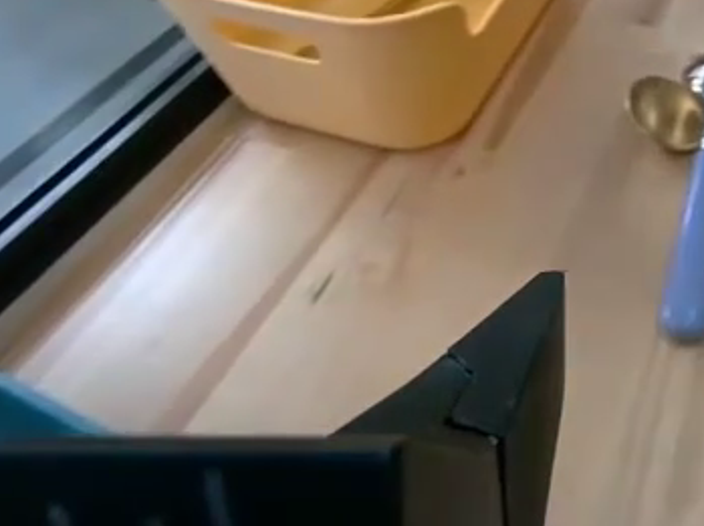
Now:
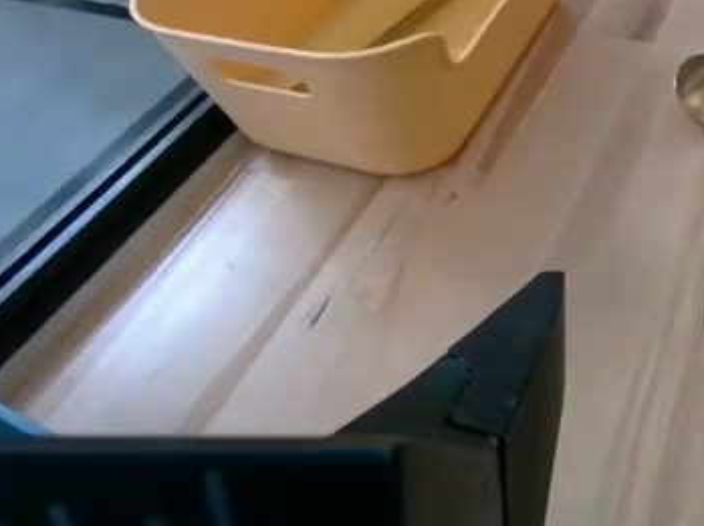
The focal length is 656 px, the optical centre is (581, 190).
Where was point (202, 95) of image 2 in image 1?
[196, 58]
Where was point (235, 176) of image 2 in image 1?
[229, 143]
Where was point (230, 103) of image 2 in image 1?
[229, 67]
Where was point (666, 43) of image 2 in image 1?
[673, 29]
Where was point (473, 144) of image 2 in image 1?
[478, 121]
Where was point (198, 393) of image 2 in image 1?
[198, 364]
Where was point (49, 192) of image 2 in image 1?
out of view
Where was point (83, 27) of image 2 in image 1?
out of view
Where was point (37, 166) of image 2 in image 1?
out of view
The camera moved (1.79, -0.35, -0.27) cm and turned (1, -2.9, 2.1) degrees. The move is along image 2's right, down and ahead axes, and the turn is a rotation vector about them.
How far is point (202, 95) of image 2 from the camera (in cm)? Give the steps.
Match in image 1: (196, 58)
Lens distortion: small
With the camera's turn undone = (196, 58) rotated by (-1, 2.9, -2.1) degrees = (236, 87)
Parallax in x = 236 - 202 = 34 px
Pixels from centre = 236 - 581 = -345 px
Depth = (focal length * move right - pixels from centre * move ahead) / parallax = (656 * 1.79 - (-345) * (-0.27)) / 34 = (1174.24 - 93.15) / 34 = 1081.09 / 34 = 31.8 cm
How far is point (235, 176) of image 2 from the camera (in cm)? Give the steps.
Match in image 1: (229, 143)
Lens distortion: small
With the camera's turn undone = (229, 143) rotated by (-1, 2.9, -2.1) degrees = (270, 168)
Parallax in x = 270 - 235 = 35 px
Pixels from centre = 270 - 581 = -311 px
Depth = (focal length * move right - pixels from centre * move ahead) / parallax = (656 * 1.79 - (-311) * (-0.27)) / 35 = (1174.24 - 83.97) / 35 = 1090.27 / 35 = 31.2 cm
